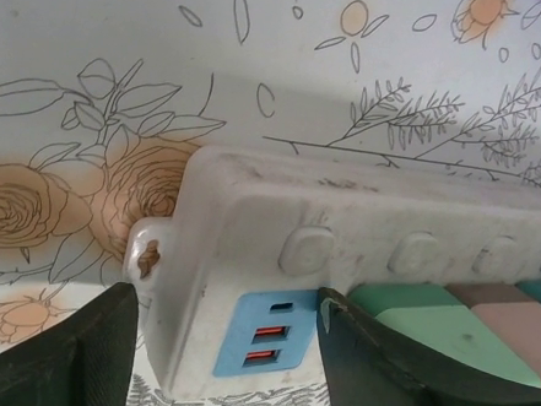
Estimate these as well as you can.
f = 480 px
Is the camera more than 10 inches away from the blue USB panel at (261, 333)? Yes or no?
no

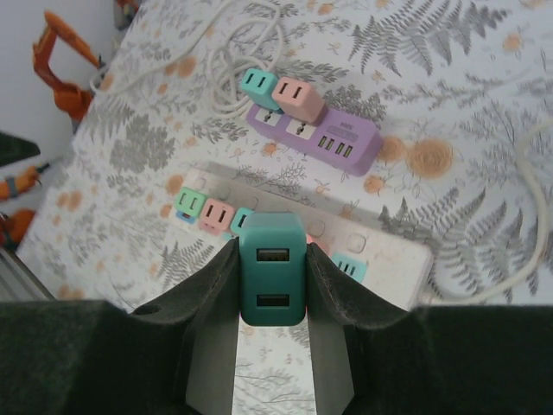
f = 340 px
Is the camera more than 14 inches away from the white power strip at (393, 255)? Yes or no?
no

